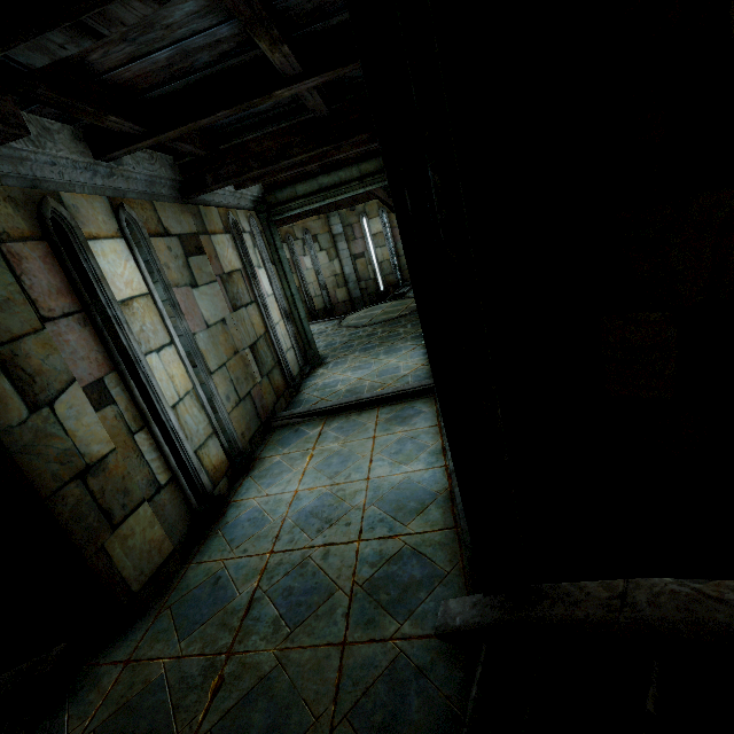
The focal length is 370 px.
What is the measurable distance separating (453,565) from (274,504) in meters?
2.33

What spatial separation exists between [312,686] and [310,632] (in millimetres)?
378

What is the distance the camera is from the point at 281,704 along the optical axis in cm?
242

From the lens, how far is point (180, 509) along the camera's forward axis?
407cm

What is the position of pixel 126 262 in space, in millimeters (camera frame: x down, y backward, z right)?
(-1174, -4105, -2688)

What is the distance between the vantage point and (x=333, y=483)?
453 cm

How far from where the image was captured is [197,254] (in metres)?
5.52

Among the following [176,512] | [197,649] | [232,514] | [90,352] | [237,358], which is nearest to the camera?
[197,649]

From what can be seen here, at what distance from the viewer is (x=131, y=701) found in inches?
107

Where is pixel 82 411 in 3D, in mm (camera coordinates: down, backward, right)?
(389, -3234, -2512)

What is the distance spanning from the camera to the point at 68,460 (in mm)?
3070

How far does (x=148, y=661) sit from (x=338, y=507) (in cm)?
201

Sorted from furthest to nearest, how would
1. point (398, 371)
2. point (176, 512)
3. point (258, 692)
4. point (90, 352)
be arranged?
point (398, 371)
point (176, 512)
point (90, 352)
point (258, 692)

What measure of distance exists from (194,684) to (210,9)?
15.9 ft

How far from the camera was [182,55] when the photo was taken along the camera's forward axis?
299 cm

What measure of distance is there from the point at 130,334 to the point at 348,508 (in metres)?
2.98

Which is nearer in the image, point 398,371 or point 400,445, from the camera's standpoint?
point 400,445

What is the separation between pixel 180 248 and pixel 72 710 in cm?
488

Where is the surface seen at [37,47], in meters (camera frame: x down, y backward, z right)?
(-1.85, -2.12, -1.91)

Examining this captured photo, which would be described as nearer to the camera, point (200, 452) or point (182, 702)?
point (182, 702)

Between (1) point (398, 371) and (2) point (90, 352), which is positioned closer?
(2) point (90, 352)

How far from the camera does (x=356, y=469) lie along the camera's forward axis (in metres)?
4.67

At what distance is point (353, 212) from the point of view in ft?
54.0
